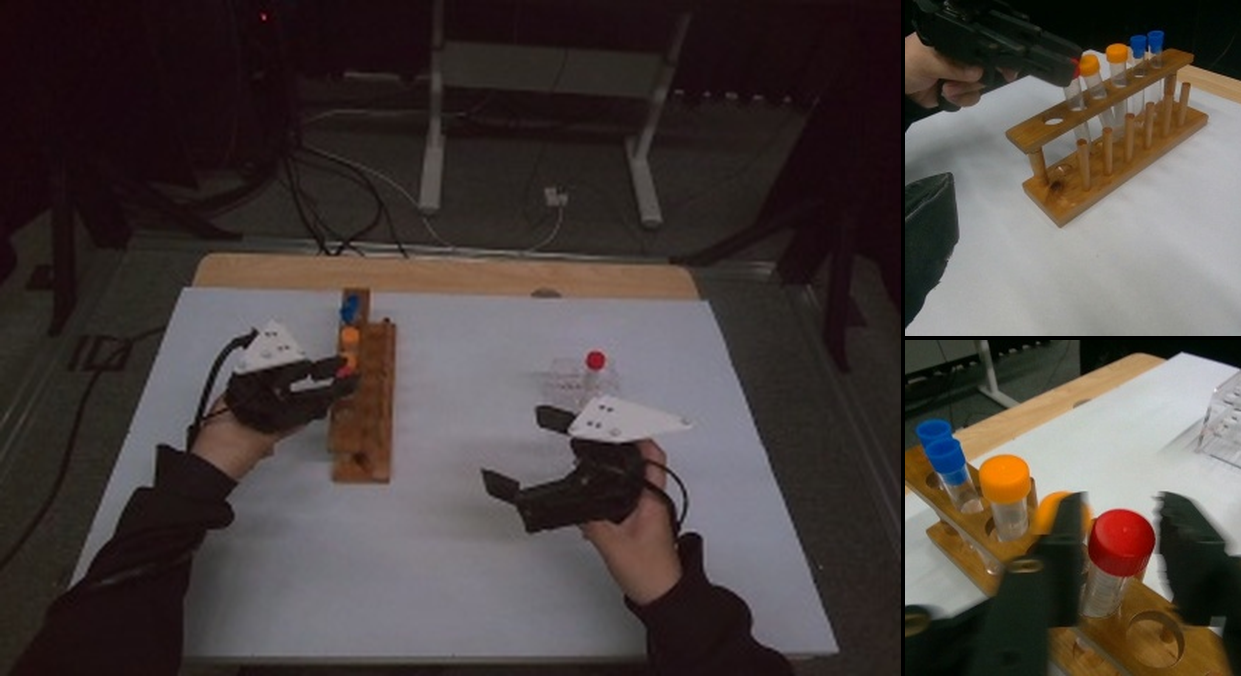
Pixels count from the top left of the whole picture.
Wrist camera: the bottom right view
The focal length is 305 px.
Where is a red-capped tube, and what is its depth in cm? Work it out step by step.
Pixel: (1115, 561)
Edge pixels: (1090, 561), (1144, 567)
Size in the image = √((1144 − 1090)² + (567 − 561)²) = 54 px
True size ≈ 1.6 cm
Depth = focal length × true size / size in the image = 305 × 1.6 / 54 = 9.0 cm
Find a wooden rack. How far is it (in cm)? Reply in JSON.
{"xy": [1008, 550], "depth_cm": 14.8}
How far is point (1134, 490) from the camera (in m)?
0.307
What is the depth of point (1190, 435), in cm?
37.9
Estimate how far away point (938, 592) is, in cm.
22.5
